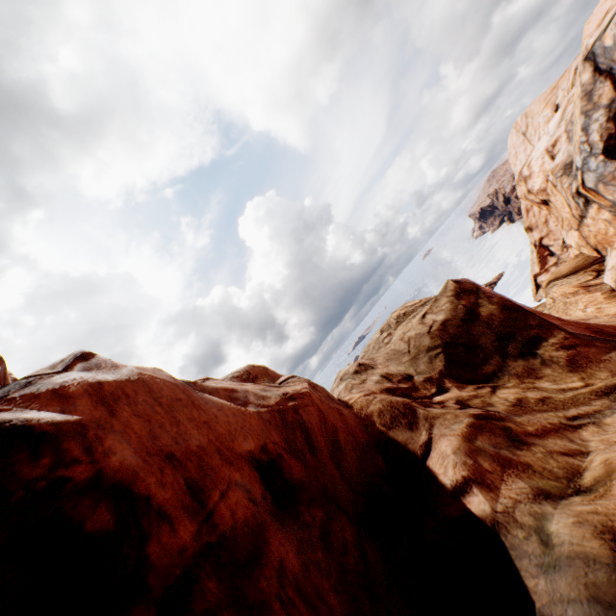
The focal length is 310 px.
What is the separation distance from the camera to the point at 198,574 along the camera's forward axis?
2.85 m

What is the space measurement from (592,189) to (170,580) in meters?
28.0

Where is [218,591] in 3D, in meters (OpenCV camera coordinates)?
(-0.80, 2.53, 2.75)

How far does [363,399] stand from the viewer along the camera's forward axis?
27.7 feet

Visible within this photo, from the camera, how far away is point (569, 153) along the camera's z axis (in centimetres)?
2347

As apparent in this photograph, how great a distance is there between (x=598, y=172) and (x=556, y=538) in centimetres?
2457

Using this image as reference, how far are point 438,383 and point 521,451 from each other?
4123mm

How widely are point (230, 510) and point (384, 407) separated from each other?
4765 mm

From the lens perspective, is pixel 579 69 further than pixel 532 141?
No

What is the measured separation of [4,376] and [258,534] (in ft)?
21.4

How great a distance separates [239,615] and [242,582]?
0.35m

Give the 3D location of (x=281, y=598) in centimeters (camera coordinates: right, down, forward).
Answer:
(-27, 293, 311)

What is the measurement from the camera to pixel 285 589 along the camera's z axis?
3.28m

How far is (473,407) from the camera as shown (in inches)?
285

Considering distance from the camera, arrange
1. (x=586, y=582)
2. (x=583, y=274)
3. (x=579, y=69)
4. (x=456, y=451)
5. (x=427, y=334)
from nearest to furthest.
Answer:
(x=586, y=582) < (x=456, y=451) < (x=427, y=334) < (x=579, y=69) < (x=583, y=274)

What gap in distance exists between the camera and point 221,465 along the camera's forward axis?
13.5ft

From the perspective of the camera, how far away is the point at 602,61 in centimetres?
1744

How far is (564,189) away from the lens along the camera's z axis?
957 inches

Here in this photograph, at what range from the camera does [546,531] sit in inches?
140

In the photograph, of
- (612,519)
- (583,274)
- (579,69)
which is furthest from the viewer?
(583,274)

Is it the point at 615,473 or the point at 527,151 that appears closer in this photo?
the point at 615,473

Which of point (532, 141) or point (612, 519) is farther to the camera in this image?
point (532, 141)

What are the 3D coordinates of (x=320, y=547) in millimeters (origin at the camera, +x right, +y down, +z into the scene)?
(173, 3437, 4426)
